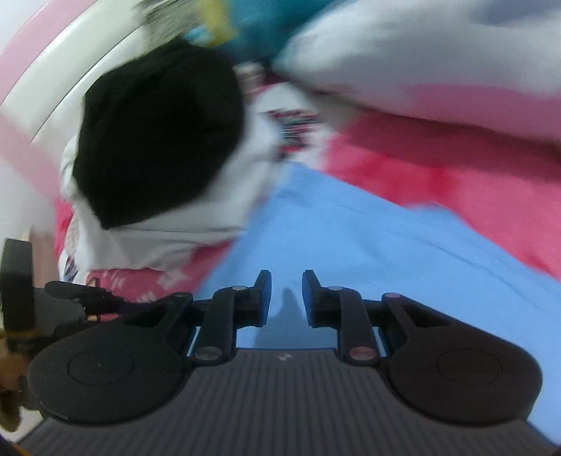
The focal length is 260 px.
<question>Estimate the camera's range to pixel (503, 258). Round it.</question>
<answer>17 cm</answer>
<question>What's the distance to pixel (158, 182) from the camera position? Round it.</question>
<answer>28 cm</answer>
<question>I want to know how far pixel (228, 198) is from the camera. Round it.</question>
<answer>30 cm</answer>
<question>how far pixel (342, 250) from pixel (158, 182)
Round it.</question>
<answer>22 cm</answer>
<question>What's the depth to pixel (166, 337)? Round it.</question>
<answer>6 cm</answer>
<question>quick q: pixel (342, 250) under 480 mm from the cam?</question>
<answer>Yes</answer>
